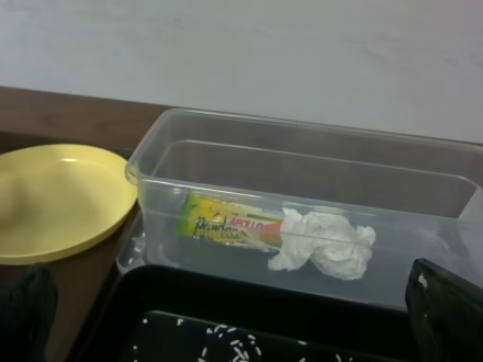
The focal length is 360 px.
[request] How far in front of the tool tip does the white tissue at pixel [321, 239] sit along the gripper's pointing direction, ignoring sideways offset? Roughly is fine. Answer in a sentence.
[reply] The approach-axis offset between the TCP and the white tissue at pixel [321, 239] is 14 centimetres.
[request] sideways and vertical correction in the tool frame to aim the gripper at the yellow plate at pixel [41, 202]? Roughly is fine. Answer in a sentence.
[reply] In the gripper frame, pointing the fingers straight at the yellow plate at pixel [41, 202] calls for a shift of 19 centimetres left and 12 centimetres down.
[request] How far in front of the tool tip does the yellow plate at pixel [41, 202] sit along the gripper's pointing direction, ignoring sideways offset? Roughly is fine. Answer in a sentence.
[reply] The approach-axis offset between the TCP and the yellow plate is 24 centimetres.
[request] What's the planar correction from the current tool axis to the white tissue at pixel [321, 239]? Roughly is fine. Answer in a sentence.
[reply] The in-plane displacement from the gripper axis to the white tissue at pixel [321, 239] amounts to 7 centimetres right and 9 centimetres down.
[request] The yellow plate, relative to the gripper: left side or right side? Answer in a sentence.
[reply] Relative to the gripper, the yellow plate is on the left.
